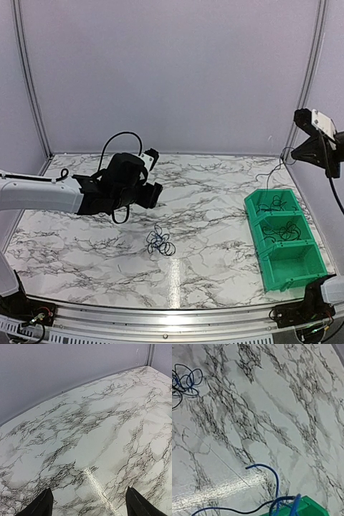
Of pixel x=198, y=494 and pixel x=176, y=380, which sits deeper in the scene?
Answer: Pixel x=176, y=380
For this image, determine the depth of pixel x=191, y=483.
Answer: Around 44.9 centimeters
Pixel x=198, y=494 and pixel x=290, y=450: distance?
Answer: Around 22.2 centimeters
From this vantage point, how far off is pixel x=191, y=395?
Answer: Around 51.2 centimeters
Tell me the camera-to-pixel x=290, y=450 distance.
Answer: Around 54.5 centimeters
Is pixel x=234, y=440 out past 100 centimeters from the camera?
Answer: Nope
